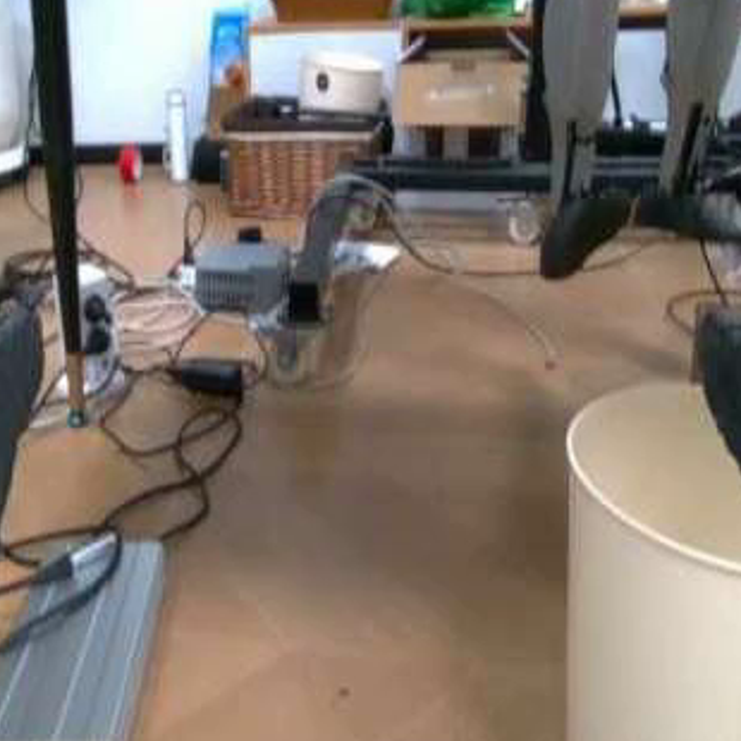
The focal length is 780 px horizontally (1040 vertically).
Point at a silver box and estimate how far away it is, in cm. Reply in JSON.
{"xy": [60, 701], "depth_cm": 71.2}
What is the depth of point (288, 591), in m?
0.903
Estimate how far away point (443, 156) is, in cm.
210.2
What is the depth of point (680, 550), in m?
0.480
